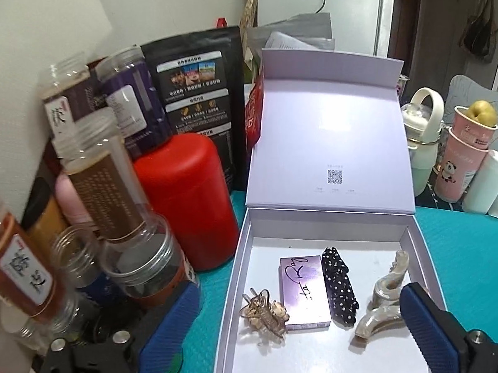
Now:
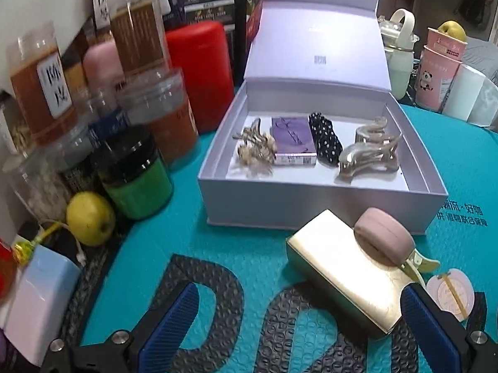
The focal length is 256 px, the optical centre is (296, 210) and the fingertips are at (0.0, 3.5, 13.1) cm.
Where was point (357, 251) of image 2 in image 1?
out of view
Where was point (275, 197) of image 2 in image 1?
out of view
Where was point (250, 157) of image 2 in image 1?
[260, 324]
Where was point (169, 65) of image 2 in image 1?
[150, 214]
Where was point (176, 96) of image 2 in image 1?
[167, 267]
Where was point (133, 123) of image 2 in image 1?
[125, 294]
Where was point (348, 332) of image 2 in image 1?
out of view
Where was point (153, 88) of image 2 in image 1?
[139, 269]
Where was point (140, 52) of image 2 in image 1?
[113, 221]
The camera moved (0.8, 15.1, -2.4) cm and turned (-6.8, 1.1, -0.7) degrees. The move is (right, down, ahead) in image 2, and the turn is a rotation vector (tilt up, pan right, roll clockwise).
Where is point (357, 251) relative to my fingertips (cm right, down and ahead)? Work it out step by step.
In image 1: out of view, so can't triangulate
Depth ≈ 18.5 cm
Right of the camera = (x − centre x) × depth / focal length = (357 − 296) × 18.5 / 256 = 4.4 cm
Down from the camera = (y − centre y) × depth / focal length = (251 − 210) × 18.5 / 256 = 3.0 cm
Offset = (right, down, depth) − fingertips = (4.4, 3.0, 18.5) − (0.0, 3.5, 13.1) = (4.4, -0.5, 5.4) cm
Between the fingers? no
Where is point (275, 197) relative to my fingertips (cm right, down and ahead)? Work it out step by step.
In image 1: out of view, so can't triangulate
Depth ≈ 21.0 cm
Right of the camera = (x − centre x) × depth / focal length = (275 − 296) × 21.0 / 256 = -1.7 cm
Down from the camera = (y − centre y) × depth / focal length = (197 − 210) × 21.0 / 256 = -1.1 cm
Offset = (right, down, depth) − fingertips = (-1.7, -1.1, 21.0) − (0.0, 3.5, 13.1) = (-1.7, -4.6, 7.9) cm
Between the fingers? no
